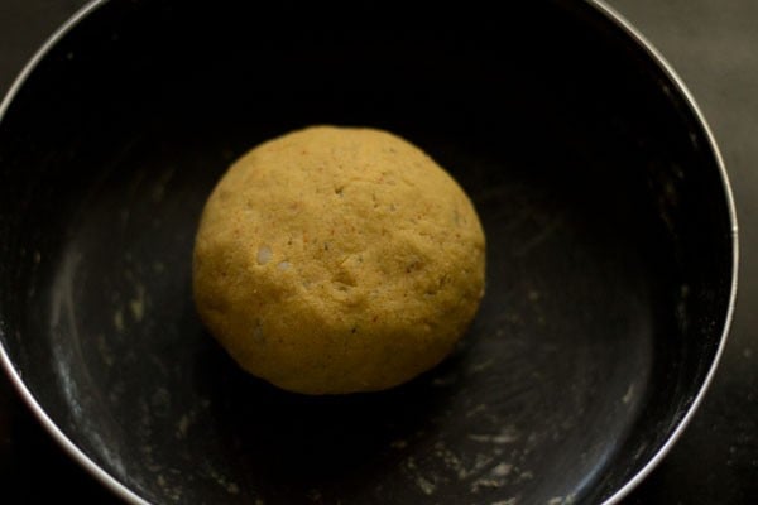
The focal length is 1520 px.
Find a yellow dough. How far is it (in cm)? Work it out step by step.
Pixel: (337, 260)
Edges: (193, 260), (484, 260)
Size in pixels = 484 - 193 = 291 px
Real size ≈ 11.5 cm
Distance from the camera = focal length · real size / size in pixels = 1520 · 11.5 / 291 = 60.1 cm
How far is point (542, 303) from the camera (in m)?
0.660
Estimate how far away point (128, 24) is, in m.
0.649
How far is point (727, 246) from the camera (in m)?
0.601
